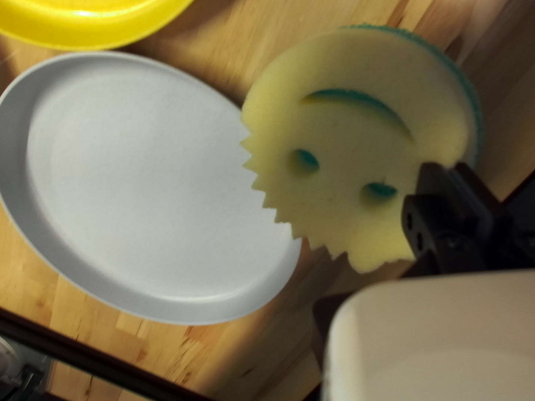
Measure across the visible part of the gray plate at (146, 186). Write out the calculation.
True size ~ 24.8 cm
Opposite edges: (72, 53), (199, 324)
Size in the image = sqrt((199 - 72)**2 + (324 - 53)**2) = 299 px
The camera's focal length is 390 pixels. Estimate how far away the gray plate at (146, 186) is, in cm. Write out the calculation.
Distance from the camera = focal length * true size / size in the image = 390 * 24.8 / 299 = 32.3 cm
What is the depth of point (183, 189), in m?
0.32
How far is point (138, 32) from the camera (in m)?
0.23
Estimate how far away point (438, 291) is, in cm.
7.6
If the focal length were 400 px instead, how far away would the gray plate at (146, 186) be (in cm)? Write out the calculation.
Distance from the camera = focal length * true size / size in the image = 400 * 24.8 / 299 = 33.2 cm
